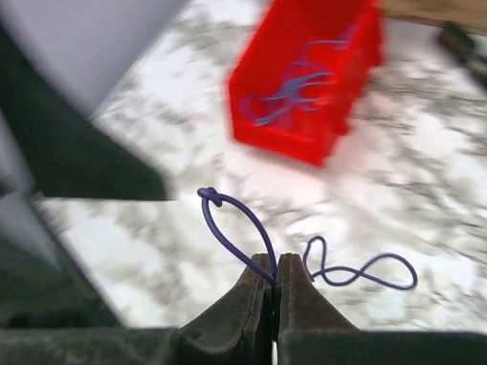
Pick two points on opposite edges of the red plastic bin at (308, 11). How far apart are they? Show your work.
True size ≈ 12.6 cm
Opposite edges: (253, 35), (361, 88)
Size in the image = √((361 - 253)² + (88 - 35)²) = 120 px
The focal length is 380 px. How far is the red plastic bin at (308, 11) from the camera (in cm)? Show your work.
Distance from the camera = focal length × true size / size in the image = 380 × 12.6 / 120 = 39.9 cm
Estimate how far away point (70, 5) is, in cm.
52.6
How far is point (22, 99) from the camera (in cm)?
15.7
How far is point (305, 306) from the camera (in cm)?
9.1
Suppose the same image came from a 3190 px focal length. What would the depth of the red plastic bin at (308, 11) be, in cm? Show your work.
Distance from the camera = focal length × true size / size in the image = 3190 × 12.6 / 120 = 334.9 cm
